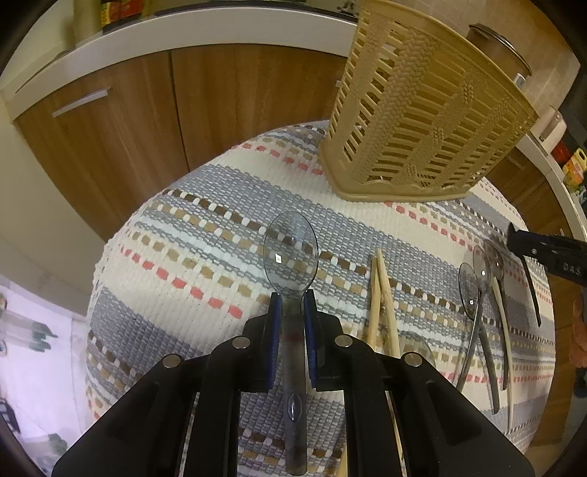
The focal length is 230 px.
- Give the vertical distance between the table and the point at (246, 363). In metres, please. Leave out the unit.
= 0.049
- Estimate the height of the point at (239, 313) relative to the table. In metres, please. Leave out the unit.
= 0.000
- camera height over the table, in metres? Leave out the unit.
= 0.133
